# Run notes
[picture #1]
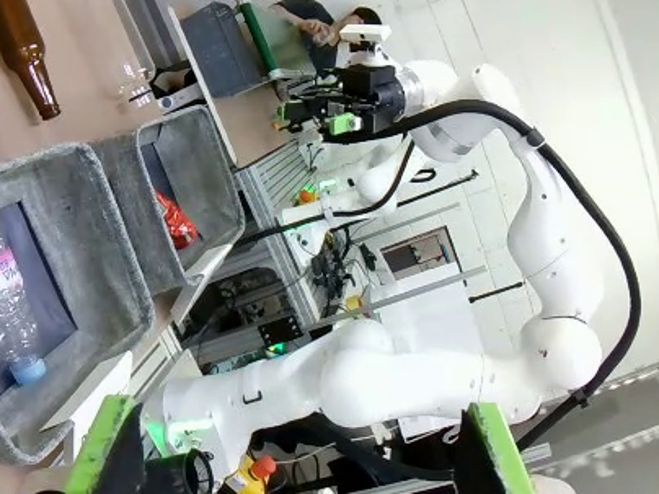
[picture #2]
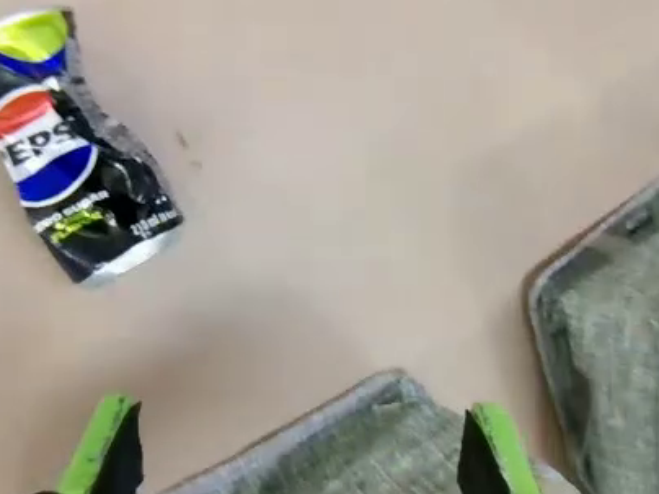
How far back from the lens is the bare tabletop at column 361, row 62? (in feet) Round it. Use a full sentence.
The distance between the camera and the bare tabletop at column 361, row 62 comes out to 1 ft.
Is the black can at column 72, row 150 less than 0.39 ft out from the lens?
no
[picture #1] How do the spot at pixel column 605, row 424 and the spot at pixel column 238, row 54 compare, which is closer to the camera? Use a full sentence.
In the depth comparison of the spot at pixel column 605, row 424 and the spot at pixel column 238, row 54, the closer one is the spot at pixel column 238, row 54.
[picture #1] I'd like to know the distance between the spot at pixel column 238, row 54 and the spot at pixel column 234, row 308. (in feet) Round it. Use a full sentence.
A string stretched from the spot at pixel column 238, row 54 to the spot at pixel column 234, row 308 would measure 4 ft.
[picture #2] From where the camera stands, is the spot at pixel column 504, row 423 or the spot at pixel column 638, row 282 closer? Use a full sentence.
Looking at the spot at pixel column 504, row 423 and the spot at pixel column 638, row 282, the camera sits closer to the spot at pixel column 504, row 423.
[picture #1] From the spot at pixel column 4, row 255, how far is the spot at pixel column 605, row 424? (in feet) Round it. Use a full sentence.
The Euclidean distance from the spot at pixel column 4, row 255 to the spot at pixel column 605, row 424 measures 13 ft.
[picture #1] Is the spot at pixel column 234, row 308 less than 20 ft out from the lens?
yes
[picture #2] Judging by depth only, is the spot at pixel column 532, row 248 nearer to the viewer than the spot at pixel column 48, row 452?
no
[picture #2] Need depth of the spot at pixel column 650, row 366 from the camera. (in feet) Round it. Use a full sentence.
From where the picture was taken, the spot at pixel column 650, row 366 is about 1 ft away.
